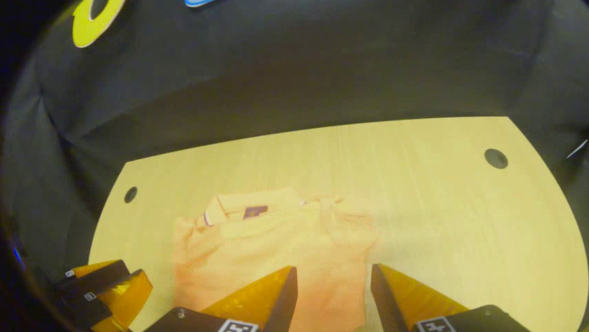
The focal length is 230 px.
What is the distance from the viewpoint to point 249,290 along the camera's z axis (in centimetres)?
11.5

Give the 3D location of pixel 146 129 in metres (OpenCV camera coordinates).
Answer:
(-0.394, -0.110, 0.481)

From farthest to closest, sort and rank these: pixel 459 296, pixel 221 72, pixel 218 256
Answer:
pixel 221 72
pixel 218 256
pixel 459 296

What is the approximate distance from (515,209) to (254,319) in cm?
41.1

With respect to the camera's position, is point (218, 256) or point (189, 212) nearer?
point (218, 256)

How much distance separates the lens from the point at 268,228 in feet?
1.06

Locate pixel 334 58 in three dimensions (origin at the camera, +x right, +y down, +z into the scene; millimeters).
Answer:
(60, -207, 334)

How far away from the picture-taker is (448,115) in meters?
0.41

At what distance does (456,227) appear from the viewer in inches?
9.86

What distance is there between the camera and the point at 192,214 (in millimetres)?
390

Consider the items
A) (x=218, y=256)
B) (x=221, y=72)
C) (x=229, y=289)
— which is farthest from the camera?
(x=221, y=72)

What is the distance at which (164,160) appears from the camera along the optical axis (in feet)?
1.80

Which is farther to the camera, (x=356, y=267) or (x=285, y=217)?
(x=285, y=217)

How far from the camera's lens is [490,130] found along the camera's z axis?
353 millimetres

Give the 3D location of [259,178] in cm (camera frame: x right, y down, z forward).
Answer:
(-6.7, 2.7, 41.7)

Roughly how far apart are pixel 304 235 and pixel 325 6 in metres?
0.39

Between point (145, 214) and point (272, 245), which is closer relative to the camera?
point (272, 245)

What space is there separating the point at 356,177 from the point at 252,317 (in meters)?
0.32

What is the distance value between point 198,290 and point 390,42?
543 mm

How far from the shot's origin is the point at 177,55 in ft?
1.07

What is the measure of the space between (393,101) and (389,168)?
164 millimetres

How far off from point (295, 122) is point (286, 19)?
0.818 ft

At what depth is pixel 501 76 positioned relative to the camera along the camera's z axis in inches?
10.97
